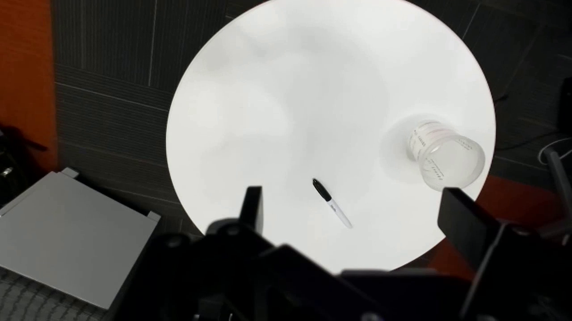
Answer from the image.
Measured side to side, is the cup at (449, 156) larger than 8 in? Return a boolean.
false
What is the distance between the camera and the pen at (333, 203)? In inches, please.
around 25.9 in
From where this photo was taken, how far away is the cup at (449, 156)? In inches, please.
around 20.4 in
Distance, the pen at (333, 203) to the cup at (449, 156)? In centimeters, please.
around 23.4 cm
